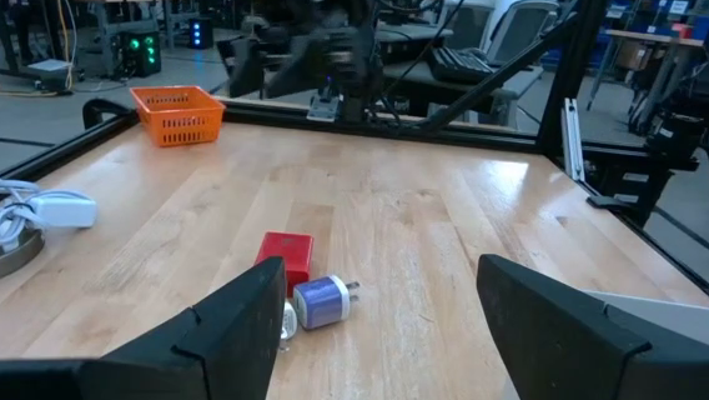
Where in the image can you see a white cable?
[21, 213]

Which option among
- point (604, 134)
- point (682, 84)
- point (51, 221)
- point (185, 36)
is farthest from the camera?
point (185, 36)

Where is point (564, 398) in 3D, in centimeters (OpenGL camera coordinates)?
(3.7, -3.5, -7.3)

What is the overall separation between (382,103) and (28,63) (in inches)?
170.77

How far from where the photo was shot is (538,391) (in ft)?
0.264

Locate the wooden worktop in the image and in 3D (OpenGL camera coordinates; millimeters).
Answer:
(441, 219), at (103, -23, -486)

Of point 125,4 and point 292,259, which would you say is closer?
point 292,259

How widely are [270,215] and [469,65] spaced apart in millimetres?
749

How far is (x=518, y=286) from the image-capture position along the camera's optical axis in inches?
3.39

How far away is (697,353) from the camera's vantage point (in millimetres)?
58

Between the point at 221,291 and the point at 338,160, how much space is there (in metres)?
0.548

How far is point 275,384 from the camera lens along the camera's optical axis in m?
0.257

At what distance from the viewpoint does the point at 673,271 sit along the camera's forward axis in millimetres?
438

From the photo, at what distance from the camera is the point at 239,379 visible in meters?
0.072

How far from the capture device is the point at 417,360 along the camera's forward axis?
0.290 metres

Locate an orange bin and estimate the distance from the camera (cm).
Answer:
(177,111), 57.6 cm

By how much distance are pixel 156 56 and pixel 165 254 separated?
467.7 centimetres

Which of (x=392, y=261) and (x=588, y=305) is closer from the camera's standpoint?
(x=588, y=305)

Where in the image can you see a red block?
(286, 255)

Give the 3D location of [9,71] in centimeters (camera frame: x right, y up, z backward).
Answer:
(-313.3, 116.0, -352.9)

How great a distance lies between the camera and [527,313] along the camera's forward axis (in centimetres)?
8.3
